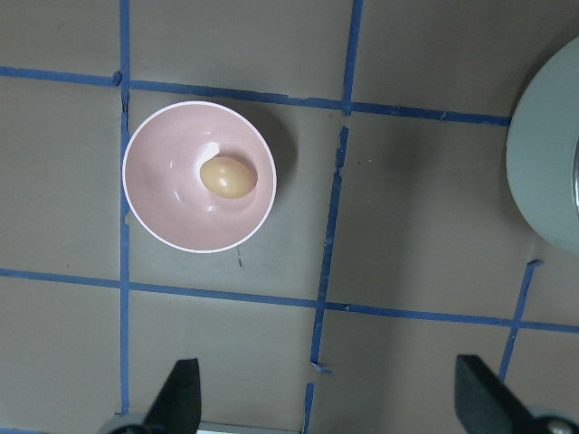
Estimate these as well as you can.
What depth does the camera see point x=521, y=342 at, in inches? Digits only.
20
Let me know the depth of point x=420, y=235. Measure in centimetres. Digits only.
49
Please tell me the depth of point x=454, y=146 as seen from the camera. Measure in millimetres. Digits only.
459
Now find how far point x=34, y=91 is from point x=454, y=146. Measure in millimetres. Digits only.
461
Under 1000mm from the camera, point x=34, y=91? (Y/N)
Y
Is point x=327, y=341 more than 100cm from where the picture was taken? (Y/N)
N
